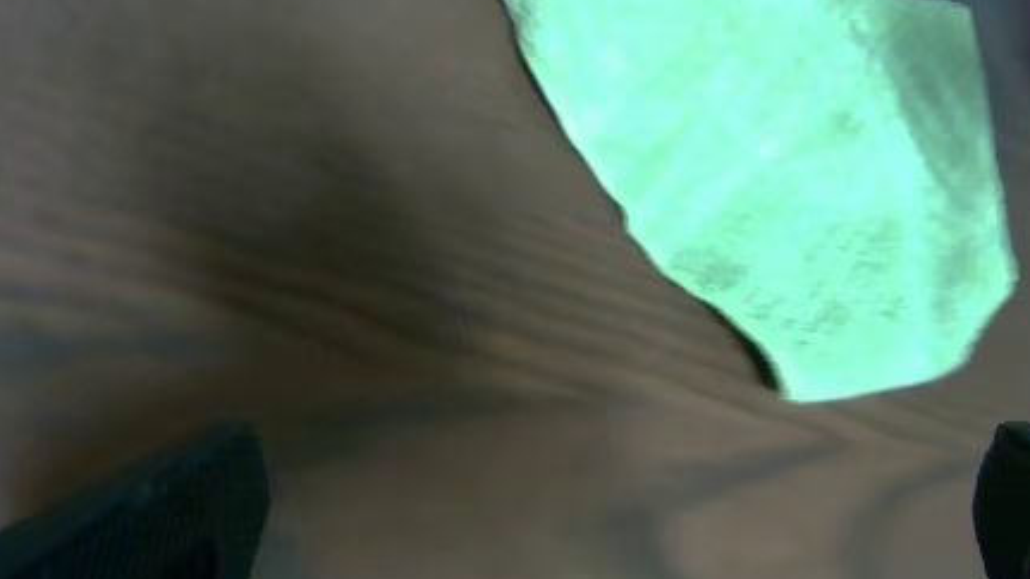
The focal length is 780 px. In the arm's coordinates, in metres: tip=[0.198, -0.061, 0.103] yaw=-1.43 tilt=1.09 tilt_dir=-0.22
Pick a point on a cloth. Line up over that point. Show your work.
Cloth: pixel (763, 89)
Where the gripper would land: (328, 532)
Error right in the image ≈ 0.133 m
Error up in the image ≈ 0.169 m
Image right, in the arm's axes = (cos(yaw), sin(yaw)) = (cos(-1.43), sin(-1.43)) = (0.140, -0.990)
Image up, in the arm's axes = (-sin(yaw), cos(yaw)) = (0.990, 0.140)
Move = error right × image right + error up × image up = 0.133 × (0.140, -0.990) + 0.169 × (0.990, 0.140) = (0.186, -0.108) m
Goal = tip + move = (0.198, -0.061) + (0.186, -0.108) = (0.384, -0.169) m
Length of the move = √(0.186² + (-0.108)²) = 0.215 m
Already lined up (within 0.02 m)? 0.215 ≥ 0.02, so no
